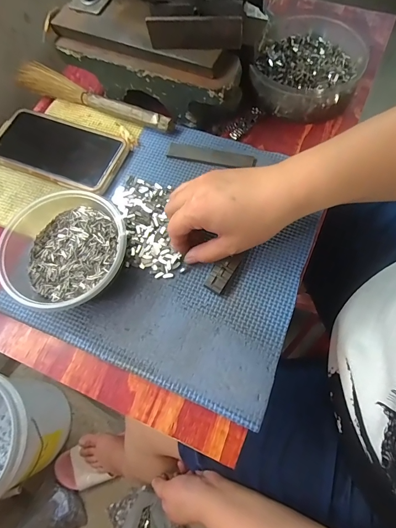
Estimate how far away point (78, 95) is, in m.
0.386
